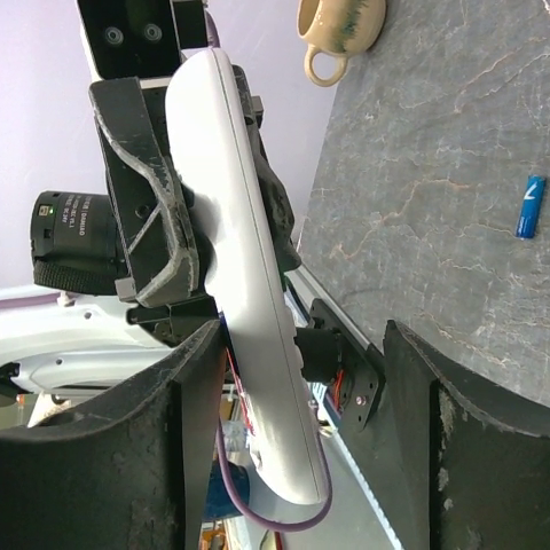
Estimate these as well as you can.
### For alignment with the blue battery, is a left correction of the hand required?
no

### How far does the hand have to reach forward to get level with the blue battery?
0.154 meters

